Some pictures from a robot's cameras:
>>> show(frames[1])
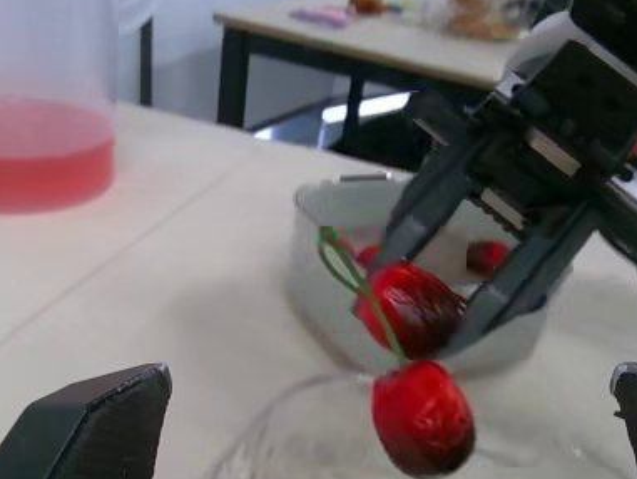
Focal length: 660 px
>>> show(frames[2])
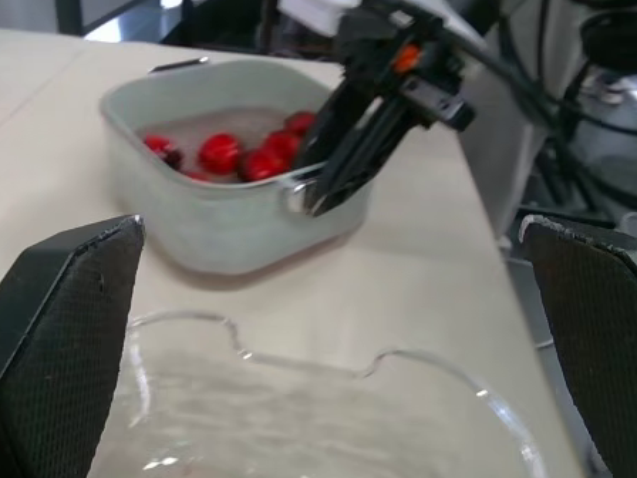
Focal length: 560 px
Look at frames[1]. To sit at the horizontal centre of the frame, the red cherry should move left.
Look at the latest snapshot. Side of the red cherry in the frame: left.
